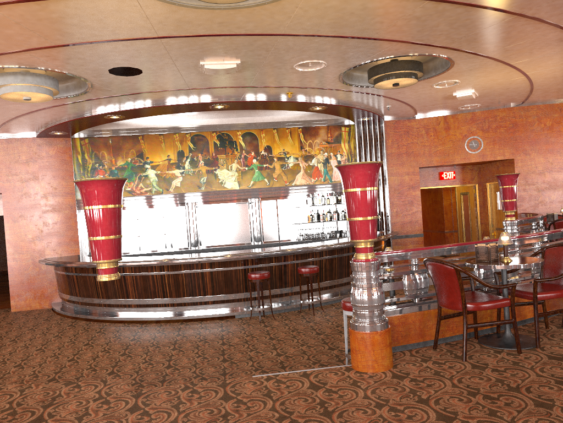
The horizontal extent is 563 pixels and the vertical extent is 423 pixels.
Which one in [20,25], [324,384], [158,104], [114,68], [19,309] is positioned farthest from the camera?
[19,309]

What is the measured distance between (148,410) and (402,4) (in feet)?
13.8

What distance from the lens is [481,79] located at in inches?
315

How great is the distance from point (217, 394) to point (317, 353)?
235 cm

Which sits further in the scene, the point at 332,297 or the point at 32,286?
the point at 32,286

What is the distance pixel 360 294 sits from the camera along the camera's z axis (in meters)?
3.81

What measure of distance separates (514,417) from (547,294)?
5.38 feet

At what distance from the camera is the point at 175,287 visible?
26.3 feet

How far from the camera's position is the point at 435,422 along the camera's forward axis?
2.85 metres

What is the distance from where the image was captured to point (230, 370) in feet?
17.4

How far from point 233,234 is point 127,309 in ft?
11.2

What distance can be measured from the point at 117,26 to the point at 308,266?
15.1 ft

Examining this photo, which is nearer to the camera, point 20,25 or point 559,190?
point 20,25

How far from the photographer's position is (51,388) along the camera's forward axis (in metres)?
3.93

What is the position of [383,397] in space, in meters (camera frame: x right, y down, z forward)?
(0.68, 1.20, 3.27)

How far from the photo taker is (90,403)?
3531mm

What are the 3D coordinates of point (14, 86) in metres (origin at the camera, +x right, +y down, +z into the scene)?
(-3.40, -1.67, 6.20)

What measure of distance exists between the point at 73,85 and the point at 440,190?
34.0 feet

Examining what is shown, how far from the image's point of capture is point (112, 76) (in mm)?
6431

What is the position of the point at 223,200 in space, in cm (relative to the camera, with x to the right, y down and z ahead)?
(-132, -40, 1109)

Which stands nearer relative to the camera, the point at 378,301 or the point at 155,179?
the point at 378,301

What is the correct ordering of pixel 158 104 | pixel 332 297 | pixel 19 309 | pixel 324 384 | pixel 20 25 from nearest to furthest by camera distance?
pixel 324 384 → pixel 20 25 → pixel 158 104 → pixel 332 297 → pixel 19 309

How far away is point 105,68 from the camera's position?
606 cm
